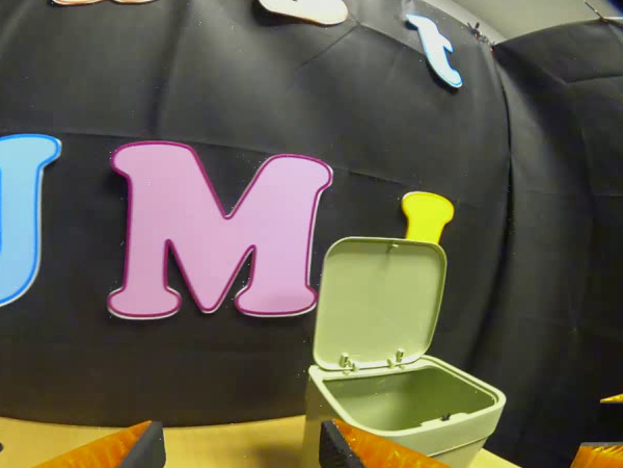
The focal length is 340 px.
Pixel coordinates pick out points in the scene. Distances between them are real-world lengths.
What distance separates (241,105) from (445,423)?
562mm

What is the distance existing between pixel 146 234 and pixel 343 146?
1.280 ft

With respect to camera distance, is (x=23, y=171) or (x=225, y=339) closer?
(x=23, y=171)

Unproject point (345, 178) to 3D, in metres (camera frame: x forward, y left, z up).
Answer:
(0.613, -0.066, 0.118)

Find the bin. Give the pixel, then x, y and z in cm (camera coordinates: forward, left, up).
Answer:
[383,310], at (44.3, -10.3, -11.5)

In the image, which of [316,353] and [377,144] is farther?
[377,144]

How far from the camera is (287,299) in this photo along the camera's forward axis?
57.4cm

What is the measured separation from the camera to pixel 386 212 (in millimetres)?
668

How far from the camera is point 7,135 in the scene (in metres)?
0.329

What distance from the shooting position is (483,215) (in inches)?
33.14

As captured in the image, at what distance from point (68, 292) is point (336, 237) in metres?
0.476

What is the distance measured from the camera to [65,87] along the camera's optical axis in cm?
37.1

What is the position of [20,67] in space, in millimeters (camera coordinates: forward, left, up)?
(321, 438, 351)

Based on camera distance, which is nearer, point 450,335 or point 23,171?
point 23,171

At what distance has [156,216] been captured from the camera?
458 millimetres

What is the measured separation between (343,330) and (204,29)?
604mm

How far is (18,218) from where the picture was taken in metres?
0.349

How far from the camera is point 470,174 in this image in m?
0.803
